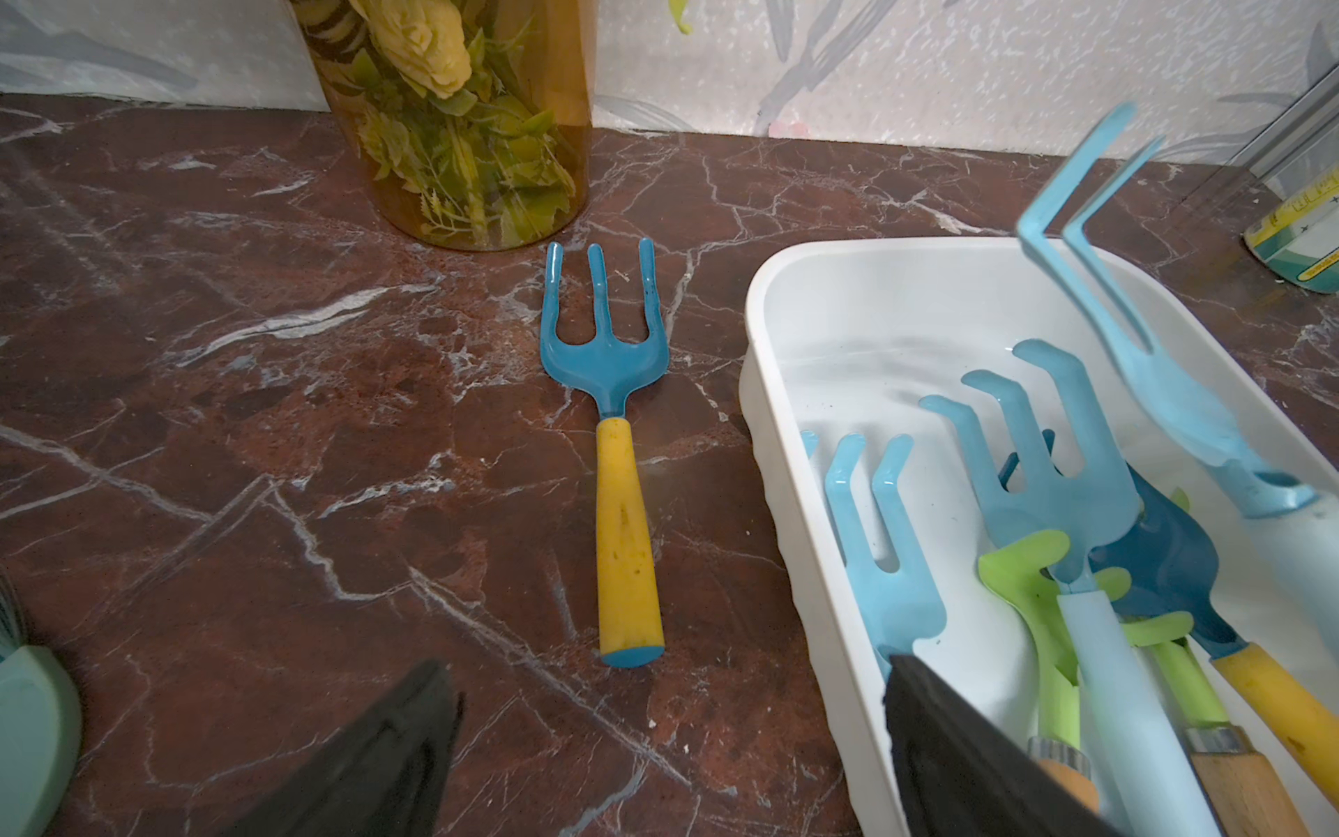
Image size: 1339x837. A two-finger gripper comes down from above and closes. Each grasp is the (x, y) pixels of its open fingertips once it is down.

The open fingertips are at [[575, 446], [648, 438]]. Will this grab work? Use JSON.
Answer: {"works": true}

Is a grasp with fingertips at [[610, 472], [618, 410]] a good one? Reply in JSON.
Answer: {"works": false, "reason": "too_narrow"}

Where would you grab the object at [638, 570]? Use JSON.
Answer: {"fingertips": [[574, 425], [648, 423]]}

